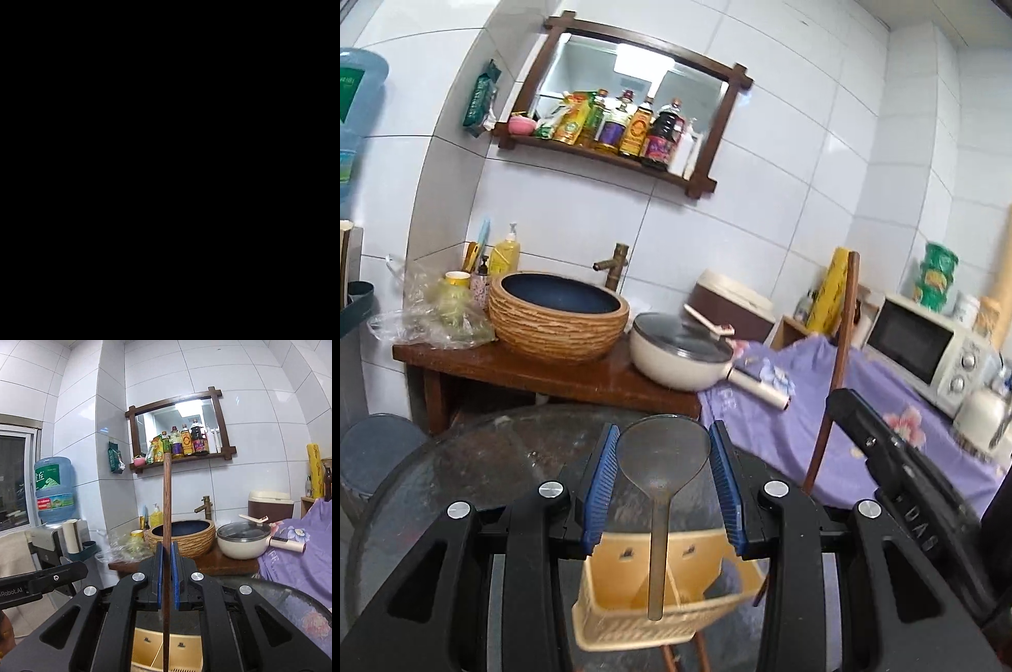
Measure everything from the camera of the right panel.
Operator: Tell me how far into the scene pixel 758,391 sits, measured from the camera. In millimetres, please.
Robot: ~786 mm
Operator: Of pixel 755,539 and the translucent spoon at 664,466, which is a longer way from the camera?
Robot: the translucent spoon at 664,466
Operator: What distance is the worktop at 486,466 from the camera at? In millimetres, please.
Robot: ~383 mm
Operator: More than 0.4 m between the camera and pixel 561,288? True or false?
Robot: true
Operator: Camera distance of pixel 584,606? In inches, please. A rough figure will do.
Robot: ~7 in
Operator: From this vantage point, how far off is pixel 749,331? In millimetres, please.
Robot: ~1012 mm
